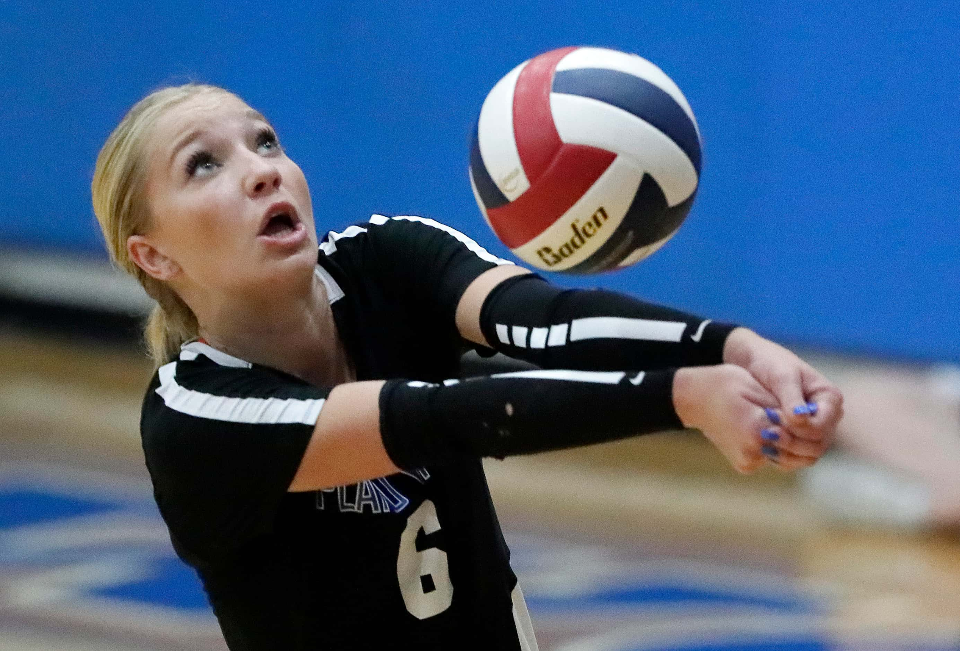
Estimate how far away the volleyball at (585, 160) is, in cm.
593.1
